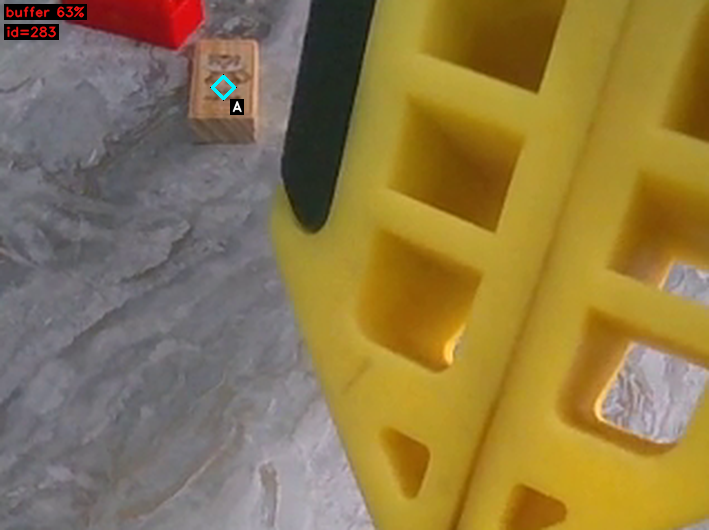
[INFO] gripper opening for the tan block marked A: 32 mm
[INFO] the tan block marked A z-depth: 401 mm
